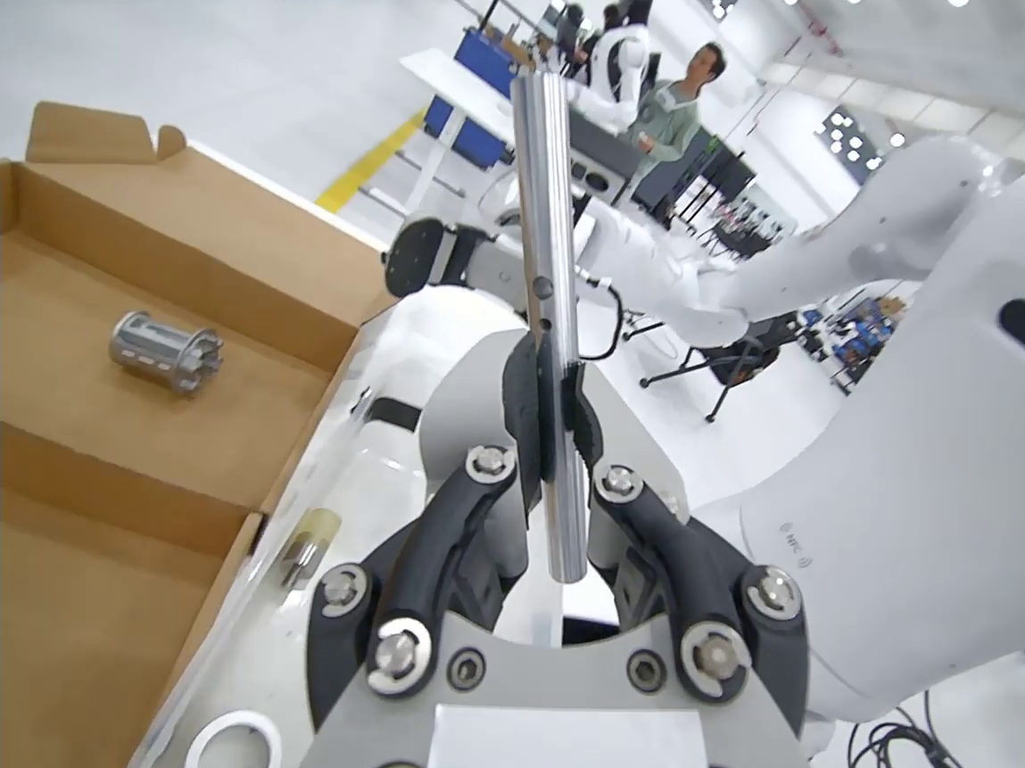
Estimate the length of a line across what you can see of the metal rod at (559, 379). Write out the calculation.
Physical span: about 15.0 cm
Edge pixels: (537, 73), (575, 581)
Span in pixels = sqrt((575 - 537)^2 + (581 - 73)^2) = 509 px
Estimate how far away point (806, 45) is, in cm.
557.9
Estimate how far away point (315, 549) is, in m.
0.301
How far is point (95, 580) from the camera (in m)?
0.232
